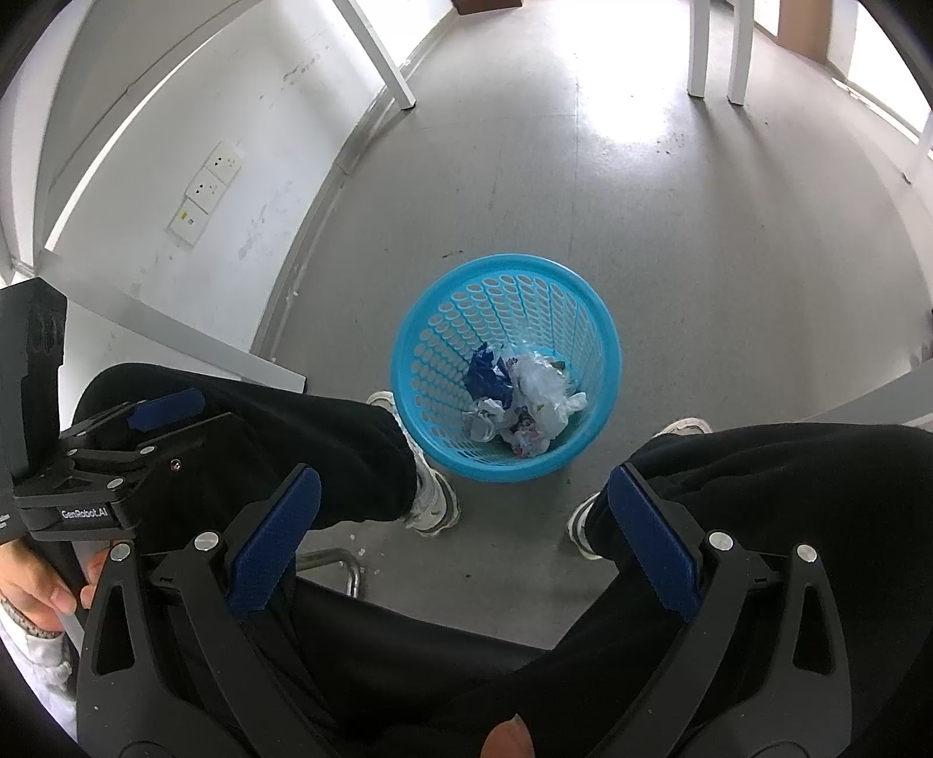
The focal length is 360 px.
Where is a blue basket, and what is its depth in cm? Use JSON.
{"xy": [529, 301], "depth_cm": 49.3}
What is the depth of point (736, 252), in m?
0.565
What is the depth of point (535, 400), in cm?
51.6
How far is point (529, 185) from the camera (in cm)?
77.0
